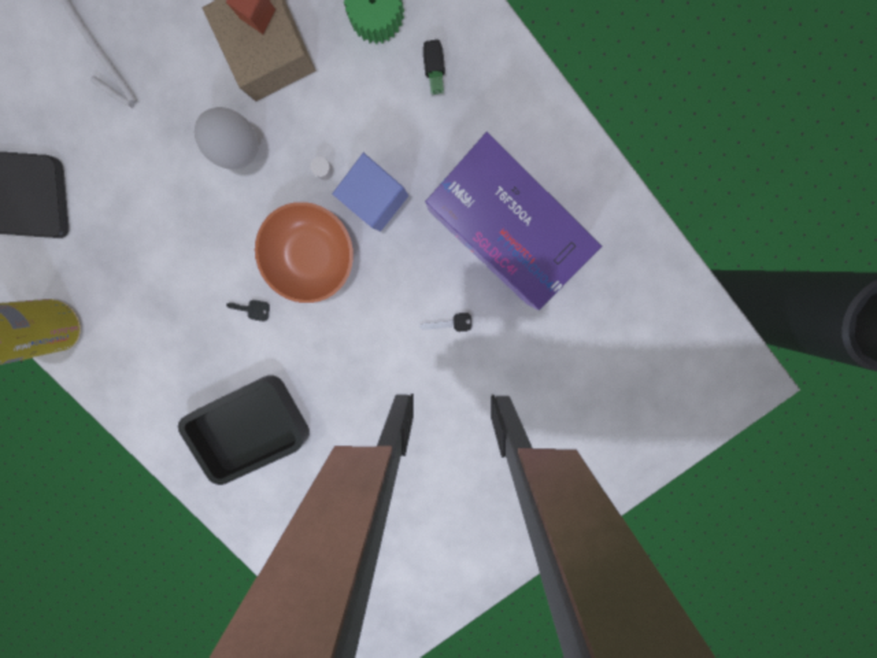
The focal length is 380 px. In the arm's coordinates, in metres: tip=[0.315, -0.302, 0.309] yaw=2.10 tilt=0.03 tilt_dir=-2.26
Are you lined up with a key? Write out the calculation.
Key: pixel (454, 322)
Going straight down, the gripper lands at: (451, 323)
Offset right in the image: about 0.003 m
Offset up in the image: about 0.001 m
Image right, in the arm's axes = (cos(yaw), sin(yaw)) = (cos(2.10), sin(2.10)) = (-0.505, 0.863)
Image up, in the arm's axes = (-sin(yaw), cos(yaw)) = (-0.863, -0.505)
Move = offset right * image right + offset up * image up = 0.003 * (-0.505, 0.863) + 0.001 * (-0.863, -0.505) = (-0.002, 0.002) m
New position = tip + move = (0.315, -0.302) + (-0.002, 0.002) = (0.313, -0.300) m
Distance to move = sqrt((-0.002)^2 + 0.002^2) = 0.003 m
Lined up (within 0.02 m)? 0.003 < 0.02, so yes
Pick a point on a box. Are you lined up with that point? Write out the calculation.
Box: pixel (511, 222)
Going straight down, the gripper lands at: (451, 323)
Offset right in the image: about 0.047 m
Offset up in the image: about 0.088 m
Image right, in the arm's axes = (cos(yaw), sin(yaw)) = (cos(2.10), sin(2.10)) = (-0.505, 0.863)
Image up, in the arm's axes = (-sin(yaw), cos(yaw)) = (-0.863, -0.505)
Move = offset right * image right + offset up * image up = 0.047 * (-0.505, 0.863) + 0.088 * (-0.863, -0.505) = (-0.100, -0.004) m
New position = tip + move = (0.315, -0.302) + (-0.100, -0.004) = (0.215, -0.306) m
Distance to move = sqrt((-0.100)^2 + (-0.004)^2) = 0.100 m
Lined up (within 0.02 m)? 0.100 >= 0.02, so no
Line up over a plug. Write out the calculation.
Plug: pixel (433, 65)
Going straight down, the gripper lands at: (451, 323)
Offset right in the image: about -0.016 m
Offset up in the image: about 0.222 m
Image right, in the arm's axes = (cos(yaw), sin(yaw)) = (cos(2.10), sin(2.10)) = (-0.505, 0.863)
Image up, in the arm's axes = (-sin(yaw), cos(yaw)) = (-0.863, -0.505)
Move = offset right * image right + offset up * image up = -0.016 * (-0.505, 0.863) + 0.222 * (-0.863, -0.505) = (-0.184, -0.126) m
New position = tip + move = (0.315, -0.302) + (-0.184, -0.126) = (0.131, -0.428) m
Distance to move = sqrt((-0.184)^2 + (-0.126)^2) = 0.223 m
Already lined up (within 0.02 m)? 0.223 >= 0.02, so no
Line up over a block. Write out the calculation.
Block: pixel (370, 192)
Going straight down, the gripper lands at: (451, 323)
Offset right in the image: about -0.067 m
Offset up in the image: about 0.113 m
Image right, in the arm's axes = (cos(yaw), sin(yaw)) = (cos(2.10), sin(2.10)) = (-0.505, 0.863)
Image up, in the arm's axes = (-sin(yaw), cos(yaw)) = (-0.863, -0.505)
Move = offset right * image right + offset up * image up = -0.067 * (-0.505, 0.863) + 0.113 * (-0.863, -0.505) = (-0.064, -0.115) m
New position = tip + move = (0.315, -0.302) + (-0.064, -0.115) = (0.251, -0.417) m
Distance to move = sqrt((-0.064)^2 + (-0.115)^2) = 0.132 m
Already lined up (within 0.02 m)? 0.132 >= 0.02, so no
